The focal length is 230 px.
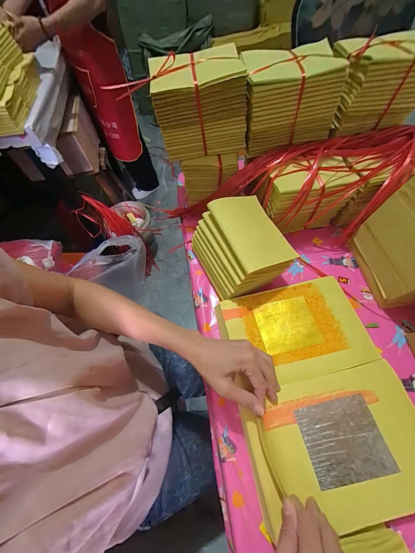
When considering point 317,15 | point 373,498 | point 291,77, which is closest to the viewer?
point 373,498

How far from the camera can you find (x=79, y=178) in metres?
1.125

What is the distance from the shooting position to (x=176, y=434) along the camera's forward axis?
0.488 metres

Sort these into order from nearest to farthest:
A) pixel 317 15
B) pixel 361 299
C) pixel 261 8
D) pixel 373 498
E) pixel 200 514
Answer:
pixel 373 498, pixel 361 299, pixel 317 15, pixel 200 514, pixel 261 8

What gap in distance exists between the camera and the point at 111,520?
0.274 meters

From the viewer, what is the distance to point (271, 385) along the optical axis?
0.324 meters

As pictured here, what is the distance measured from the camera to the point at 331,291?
42.2cm

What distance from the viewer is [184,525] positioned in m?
0.863

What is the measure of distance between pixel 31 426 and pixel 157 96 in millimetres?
470

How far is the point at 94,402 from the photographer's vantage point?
225mm

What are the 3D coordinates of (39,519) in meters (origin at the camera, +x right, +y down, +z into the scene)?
(-0.121, 0.175, 0.162)

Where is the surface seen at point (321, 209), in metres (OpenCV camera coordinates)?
(0.239, -0.140, 0.473)

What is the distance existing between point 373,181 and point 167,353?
1.884 ft

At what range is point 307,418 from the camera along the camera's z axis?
1.048ft

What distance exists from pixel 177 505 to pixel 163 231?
1.329 m

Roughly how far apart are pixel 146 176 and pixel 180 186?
117.0 cm

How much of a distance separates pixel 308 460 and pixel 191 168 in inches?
20.87

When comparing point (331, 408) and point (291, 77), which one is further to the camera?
point (291, 77)

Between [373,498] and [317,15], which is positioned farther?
[317,15]

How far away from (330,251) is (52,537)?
572 mm

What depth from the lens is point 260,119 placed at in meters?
0.418

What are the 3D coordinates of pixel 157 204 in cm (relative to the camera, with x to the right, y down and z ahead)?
(-36.3, -51.5, 162.0)

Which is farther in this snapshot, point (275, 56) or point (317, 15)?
point (317, 15)
